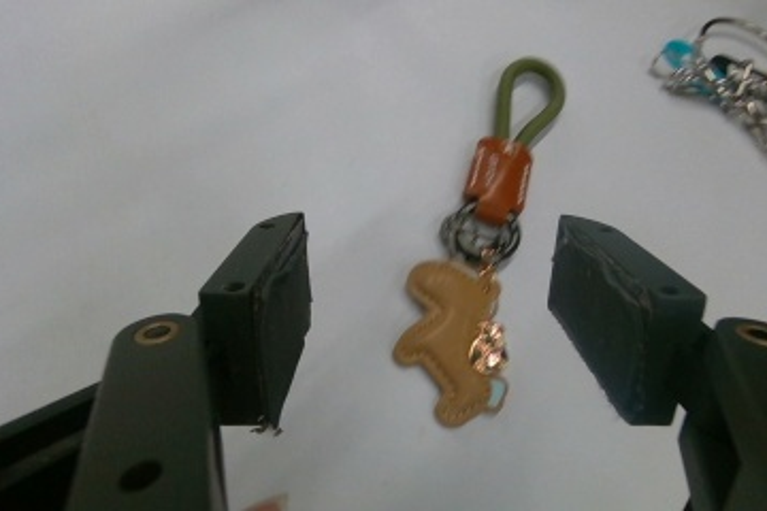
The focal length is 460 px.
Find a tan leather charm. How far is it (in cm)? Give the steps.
Position in the image: (457, 292)
Endpoints: (443, 263), (454, 425)
Size in the image = √((454 − 443)² + (425 − 263)²) = 162 px
Real size ≈ 5.6 cm
Distance from the camera = focal length × real size ÷ size in the image = 460 × 5.6 ÷ 162 = 15.9 cm
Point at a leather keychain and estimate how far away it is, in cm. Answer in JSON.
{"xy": [454, 343], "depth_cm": 16.0}
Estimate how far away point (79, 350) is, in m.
0.136
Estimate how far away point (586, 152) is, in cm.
22.5
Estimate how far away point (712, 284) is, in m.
0.210
